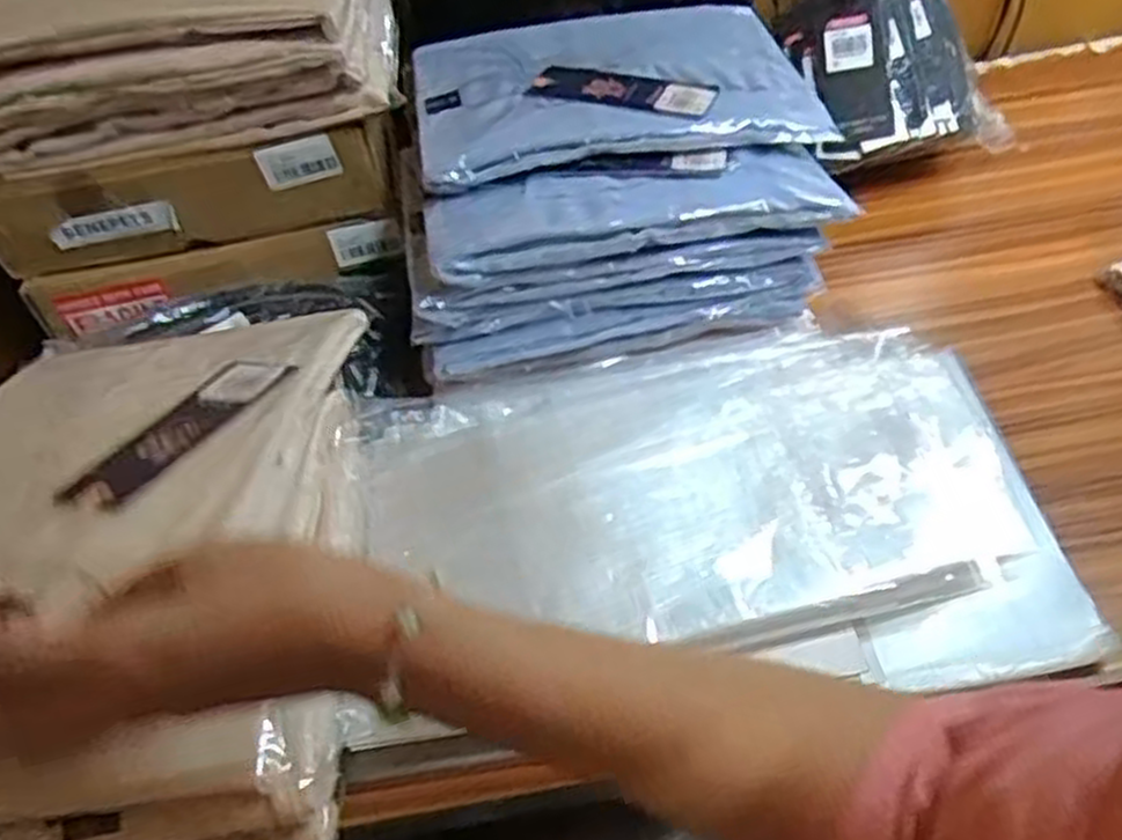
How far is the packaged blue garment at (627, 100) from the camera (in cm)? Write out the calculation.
Endpoints: (414, 120), (807, 78)
True size ≈ 26.9 cm
Apparent size = √((807 − 414)² + (120 − 78)²) = 395 px
Focal length ≈ 910 px
Distance from the camera = focal length × true size ÷ apparent size = 910 × 26.9 ÷ 395 = 62.0 cm
